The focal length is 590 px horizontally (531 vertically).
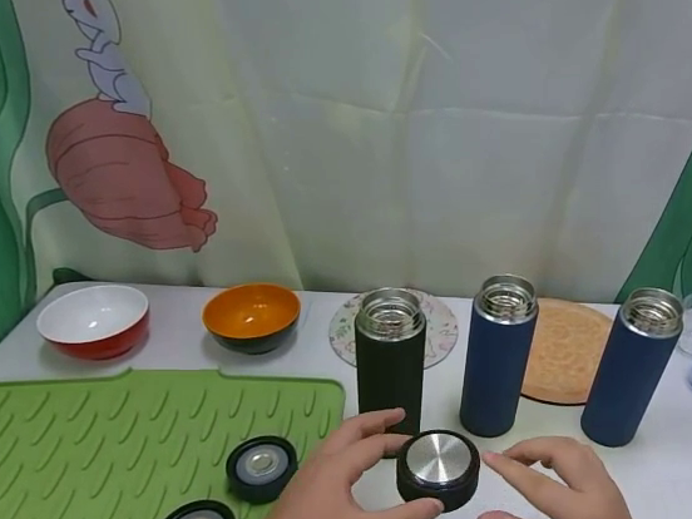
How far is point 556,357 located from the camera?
2.398 ft

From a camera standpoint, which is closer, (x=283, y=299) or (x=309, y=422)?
(x=309, y=422)

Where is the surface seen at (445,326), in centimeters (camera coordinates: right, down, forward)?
(13.5, 10.3, 80.2)

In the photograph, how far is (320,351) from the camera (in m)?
0.777

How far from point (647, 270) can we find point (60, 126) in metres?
0.788

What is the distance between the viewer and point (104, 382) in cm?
76.0

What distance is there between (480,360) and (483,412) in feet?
0.258

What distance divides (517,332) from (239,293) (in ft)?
1.184

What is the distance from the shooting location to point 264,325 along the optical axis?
0.789 meters

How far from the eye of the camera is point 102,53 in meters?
0.723

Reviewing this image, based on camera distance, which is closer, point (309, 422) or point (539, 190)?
point (309, 422)

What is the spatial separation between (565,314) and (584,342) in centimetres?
6.6

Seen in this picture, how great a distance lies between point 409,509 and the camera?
41.3 centimetres

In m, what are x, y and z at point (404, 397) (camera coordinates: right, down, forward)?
(0.059, 0.157, 0.603)

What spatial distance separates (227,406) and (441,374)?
0.847 ft

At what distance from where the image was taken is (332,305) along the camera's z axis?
0.850 meters

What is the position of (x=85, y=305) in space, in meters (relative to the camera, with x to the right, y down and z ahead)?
(-0.301, 0.062, 0.795)

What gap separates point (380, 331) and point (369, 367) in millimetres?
60

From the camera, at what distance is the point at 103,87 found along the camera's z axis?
748 millimetres

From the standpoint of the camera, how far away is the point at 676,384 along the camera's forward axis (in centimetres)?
67.2
